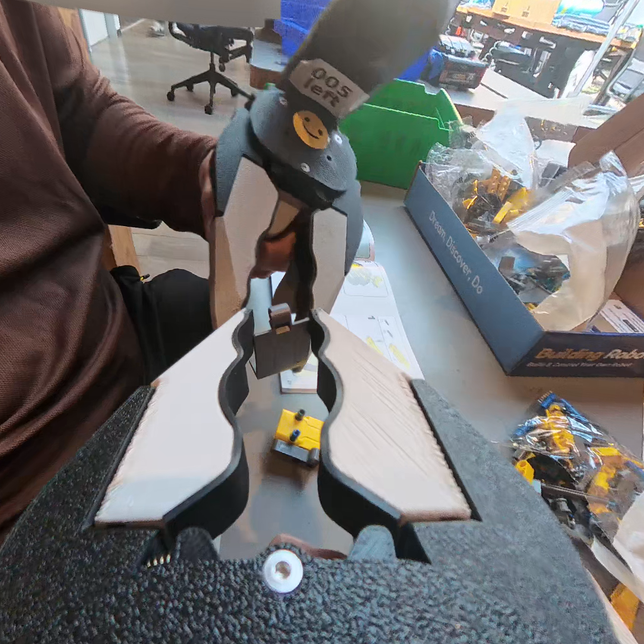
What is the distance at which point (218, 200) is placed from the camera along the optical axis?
0.560 ft

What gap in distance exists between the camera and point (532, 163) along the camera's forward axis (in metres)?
0.446

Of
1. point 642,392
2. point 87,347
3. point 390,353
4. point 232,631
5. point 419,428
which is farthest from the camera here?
point 642,392

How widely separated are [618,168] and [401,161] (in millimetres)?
286

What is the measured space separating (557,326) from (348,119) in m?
0.395

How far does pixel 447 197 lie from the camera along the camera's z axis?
492 millimetres

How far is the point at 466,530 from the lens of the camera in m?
0.062

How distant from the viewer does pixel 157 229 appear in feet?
5.111

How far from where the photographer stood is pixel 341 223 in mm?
218

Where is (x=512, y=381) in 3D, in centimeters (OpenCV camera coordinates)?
(17.0, 5.6, 33.3)

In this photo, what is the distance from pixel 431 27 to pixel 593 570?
313 mm

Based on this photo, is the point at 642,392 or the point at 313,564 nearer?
the point at 313,564

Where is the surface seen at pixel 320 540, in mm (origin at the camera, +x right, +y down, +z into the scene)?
(-2, 131, 199)

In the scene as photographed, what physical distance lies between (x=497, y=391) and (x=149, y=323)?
375 mm

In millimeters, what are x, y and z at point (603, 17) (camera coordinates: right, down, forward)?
(1879, -2049, 2763)

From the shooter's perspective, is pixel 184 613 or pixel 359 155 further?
pixel 359 155

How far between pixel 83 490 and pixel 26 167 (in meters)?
0.277

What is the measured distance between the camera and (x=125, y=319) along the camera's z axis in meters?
0.305

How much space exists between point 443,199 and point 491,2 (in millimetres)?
3808

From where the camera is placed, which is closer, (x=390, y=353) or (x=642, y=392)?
(x=390, y=353)

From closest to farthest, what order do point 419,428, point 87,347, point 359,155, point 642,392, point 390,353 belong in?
point 419,428 < point 87,347 < point 390,353 < point 642,392 < point 359,155

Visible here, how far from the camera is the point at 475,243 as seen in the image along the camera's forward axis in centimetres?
38.8

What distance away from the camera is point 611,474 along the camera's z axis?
0.250 metres
